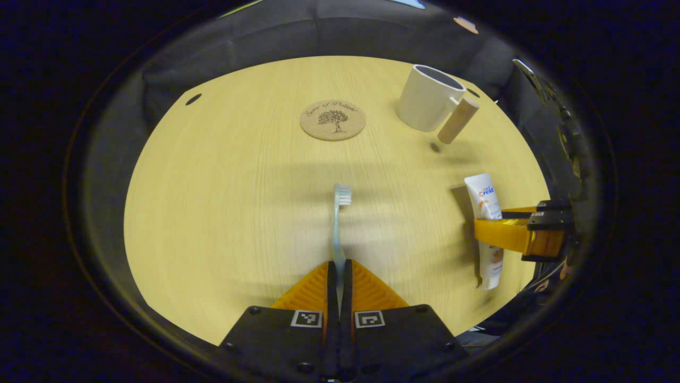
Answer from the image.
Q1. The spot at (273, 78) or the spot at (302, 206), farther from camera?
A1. The spot at (273, 78)

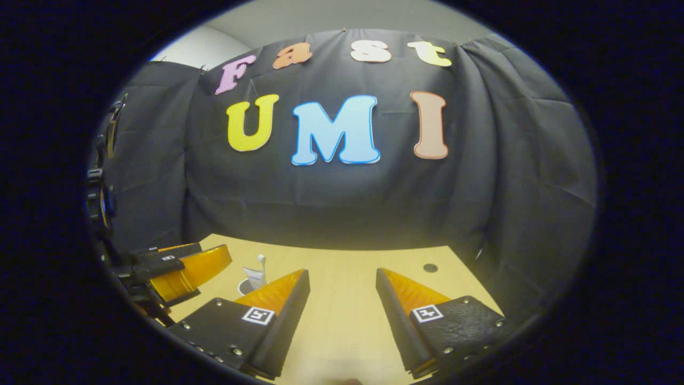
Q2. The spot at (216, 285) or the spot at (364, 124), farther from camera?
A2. The spot at (364, 124)

